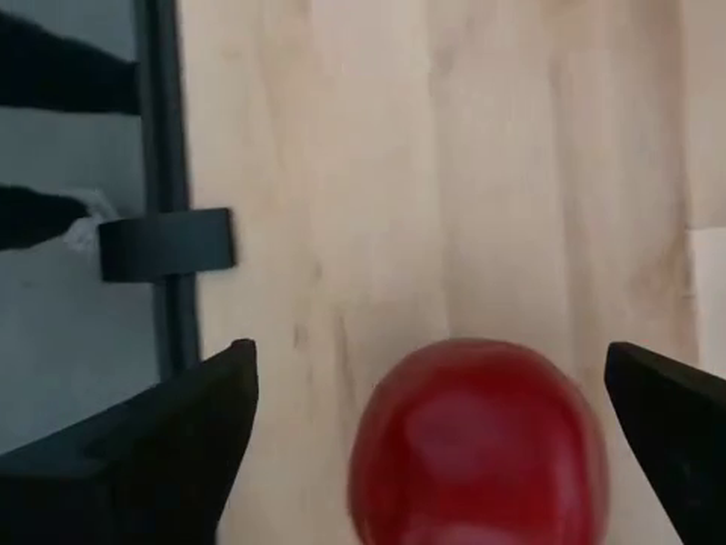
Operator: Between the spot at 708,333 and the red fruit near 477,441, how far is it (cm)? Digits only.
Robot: 11.1
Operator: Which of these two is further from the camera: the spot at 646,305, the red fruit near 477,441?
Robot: spot at 646,305
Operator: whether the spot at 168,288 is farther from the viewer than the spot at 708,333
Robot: Yes
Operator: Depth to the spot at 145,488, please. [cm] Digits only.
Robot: 6.4
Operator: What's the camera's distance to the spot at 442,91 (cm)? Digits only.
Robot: 19.0
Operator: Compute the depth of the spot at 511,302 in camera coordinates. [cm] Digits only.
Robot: 18.5
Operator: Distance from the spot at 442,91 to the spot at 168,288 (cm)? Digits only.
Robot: 13.7
